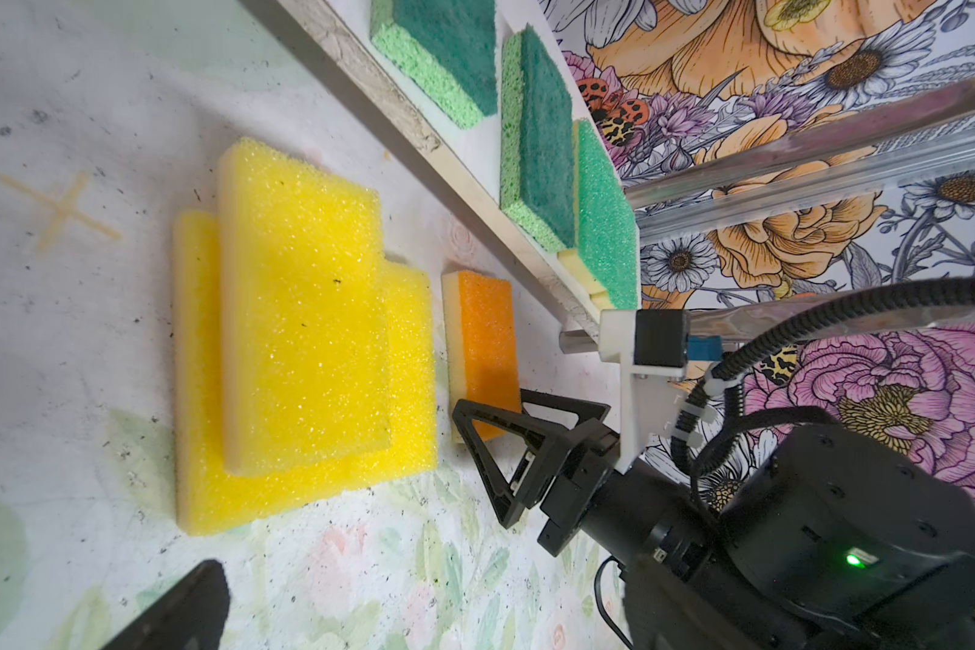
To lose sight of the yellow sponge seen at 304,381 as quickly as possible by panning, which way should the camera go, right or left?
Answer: right
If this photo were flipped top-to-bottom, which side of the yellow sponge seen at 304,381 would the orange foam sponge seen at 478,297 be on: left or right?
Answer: right
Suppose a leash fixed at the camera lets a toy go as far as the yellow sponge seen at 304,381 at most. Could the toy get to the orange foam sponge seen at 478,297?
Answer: no
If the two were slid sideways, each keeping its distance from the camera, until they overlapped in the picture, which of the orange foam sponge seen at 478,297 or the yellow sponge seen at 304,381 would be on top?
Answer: the yellow sponge
